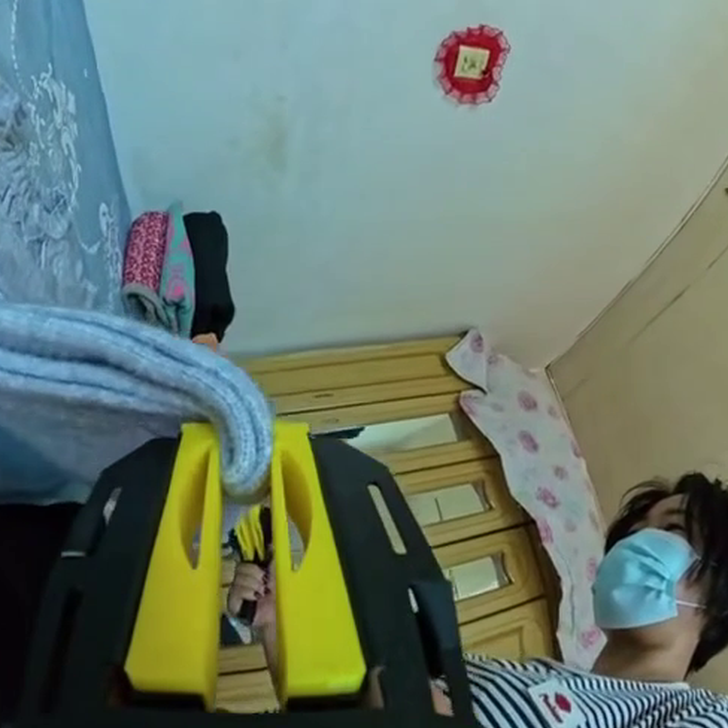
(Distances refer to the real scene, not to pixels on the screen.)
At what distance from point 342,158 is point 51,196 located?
1177 millimetres

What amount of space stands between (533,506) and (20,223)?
233.6cm

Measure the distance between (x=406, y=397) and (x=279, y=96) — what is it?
5.391ft

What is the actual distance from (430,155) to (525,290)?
125.6 centimetres

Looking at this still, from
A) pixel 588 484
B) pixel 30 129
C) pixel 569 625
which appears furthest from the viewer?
pixel 588 484

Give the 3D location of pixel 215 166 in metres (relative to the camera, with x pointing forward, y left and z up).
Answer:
(1.347, 0.476, 0.714)

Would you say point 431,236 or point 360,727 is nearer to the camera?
point 360,727

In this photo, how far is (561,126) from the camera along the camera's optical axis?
1.591 meters

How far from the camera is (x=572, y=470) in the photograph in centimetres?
235.1

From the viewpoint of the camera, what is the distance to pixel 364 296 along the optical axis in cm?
222.5

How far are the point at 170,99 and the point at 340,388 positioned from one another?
5.374ft

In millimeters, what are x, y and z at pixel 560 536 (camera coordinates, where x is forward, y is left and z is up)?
(1987, -1062, -821)

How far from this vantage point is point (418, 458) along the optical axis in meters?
2.243

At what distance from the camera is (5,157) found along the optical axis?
14.28 inches

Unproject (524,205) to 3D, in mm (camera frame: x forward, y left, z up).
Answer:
(1956, -794, 766)

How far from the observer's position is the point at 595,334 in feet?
10.343

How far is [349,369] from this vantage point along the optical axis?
241.4 cm

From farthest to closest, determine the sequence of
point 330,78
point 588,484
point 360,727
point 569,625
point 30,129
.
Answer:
point 588,484 > point 569,625 > point 330,78 > point 30,129 > point 360,727

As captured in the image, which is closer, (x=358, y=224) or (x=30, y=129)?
(x=30, y=129)

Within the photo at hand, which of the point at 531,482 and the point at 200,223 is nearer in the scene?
the point at 200,223

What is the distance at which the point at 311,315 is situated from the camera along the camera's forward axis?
88.27 inches

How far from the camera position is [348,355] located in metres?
2.467

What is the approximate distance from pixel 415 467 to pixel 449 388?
53.6 centimetres
